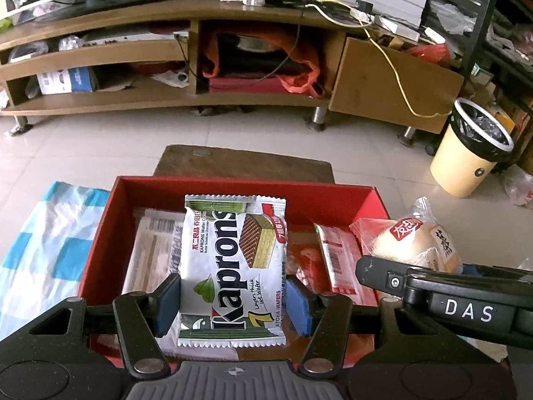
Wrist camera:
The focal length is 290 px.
Side to side, the width of the pale cracker pack is about 54mm.
The depth of the red box seen at [312, 202] is 309mm.
Along the camera's viewing axis, the long wooden TV stand is 700mm out.
The longest measurement of the pale cracker pack is around 81mm.
Along the camera's viewing axis, the pale cracker pack is 151mm out.
